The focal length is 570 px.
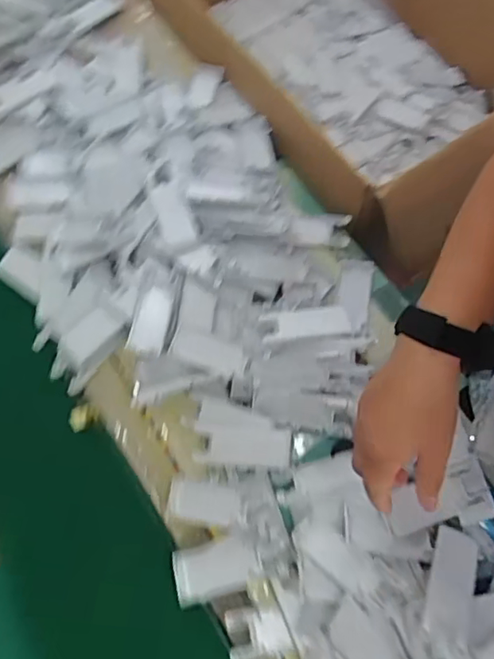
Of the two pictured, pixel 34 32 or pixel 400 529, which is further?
pixel 34 32

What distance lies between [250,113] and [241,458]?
0.437m

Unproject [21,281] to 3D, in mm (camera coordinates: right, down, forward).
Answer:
(-271, -61, 688)

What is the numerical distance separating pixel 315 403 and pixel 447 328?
233 mm

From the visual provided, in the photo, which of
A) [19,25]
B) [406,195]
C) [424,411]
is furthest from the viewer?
[19,25]

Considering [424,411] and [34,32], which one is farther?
[34,32]

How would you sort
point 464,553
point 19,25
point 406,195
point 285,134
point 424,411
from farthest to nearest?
1. point 19,25
2. point 285,134
3. point 406,195
4. point 464,553
5. point 424,411

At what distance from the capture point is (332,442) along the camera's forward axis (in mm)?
603

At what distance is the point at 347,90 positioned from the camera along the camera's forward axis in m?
0.829

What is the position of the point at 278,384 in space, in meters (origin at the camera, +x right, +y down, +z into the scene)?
(0.034, 0.054, 0.601)

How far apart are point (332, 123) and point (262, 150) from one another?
18.1 centimetres

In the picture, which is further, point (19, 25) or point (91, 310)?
point (19, 25)

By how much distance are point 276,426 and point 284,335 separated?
0.311 feet

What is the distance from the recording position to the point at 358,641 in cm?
53.9

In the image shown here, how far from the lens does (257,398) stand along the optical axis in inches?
23.71

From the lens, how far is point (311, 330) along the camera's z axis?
598mm

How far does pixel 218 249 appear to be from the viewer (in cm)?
64.4

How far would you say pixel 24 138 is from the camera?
2.400 feet

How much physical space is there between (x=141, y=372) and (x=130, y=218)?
17.6 centimetres

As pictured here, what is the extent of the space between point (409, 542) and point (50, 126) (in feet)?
2.136

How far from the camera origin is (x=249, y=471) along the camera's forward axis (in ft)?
1.940

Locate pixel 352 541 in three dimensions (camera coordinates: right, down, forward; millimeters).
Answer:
(101, 196, 555)

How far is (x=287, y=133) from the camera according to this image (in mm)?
675
